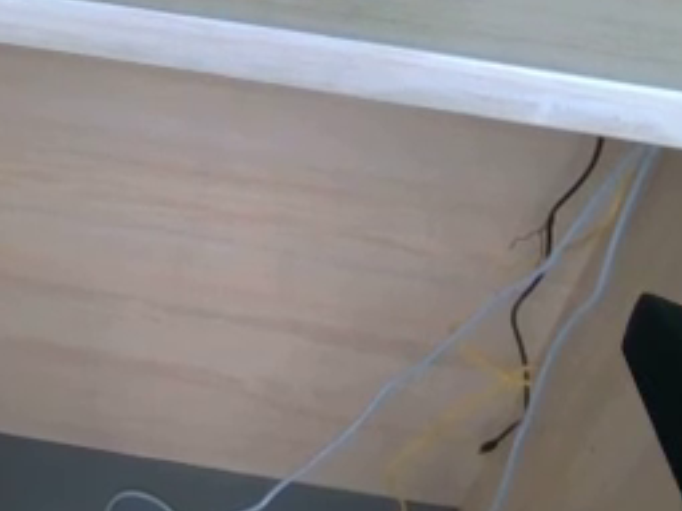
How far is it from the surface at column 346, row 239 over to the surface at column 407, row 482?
They're about 432 millimetres apart.

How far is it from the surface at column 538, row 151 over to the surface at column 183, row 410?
They're about 558 millimetres apart.

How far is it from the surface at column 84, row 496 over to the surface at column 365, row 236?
They're about 546 millimetres apart.

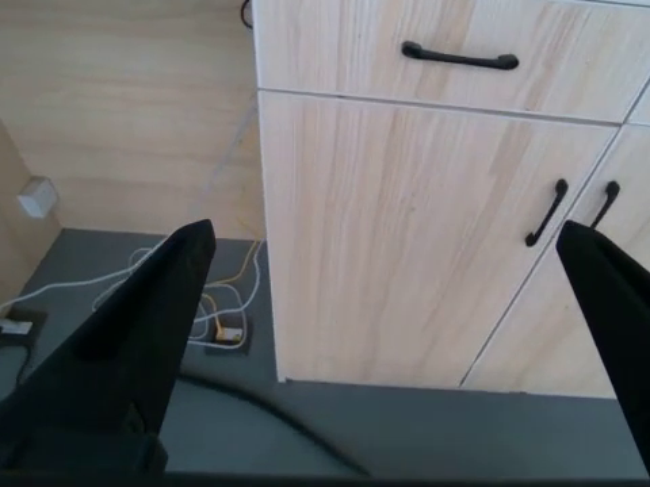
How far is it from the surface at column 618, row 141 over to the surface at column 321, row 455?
They're about 873 millimetres apart.

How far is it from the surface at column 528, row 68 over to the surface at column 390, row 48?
They're about 159 millimetres apart.

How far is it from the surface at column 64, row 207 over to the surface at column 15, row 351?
They're about 428 millimetres apart.

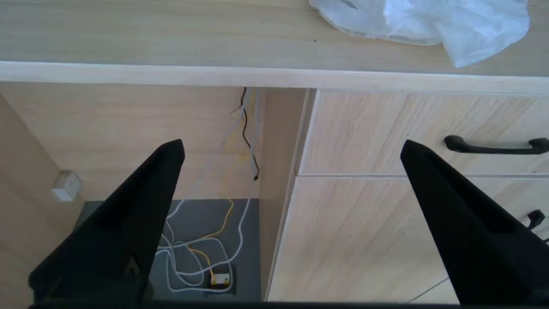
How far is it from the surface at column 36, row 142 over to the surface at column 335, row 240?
They're about 993 millimetres apart.

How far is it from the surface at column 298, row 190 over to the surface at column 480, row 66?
They're about 242 millimetres apart.

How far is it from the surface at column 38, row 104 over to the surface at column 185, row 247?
They're about 672 millimetres apart.

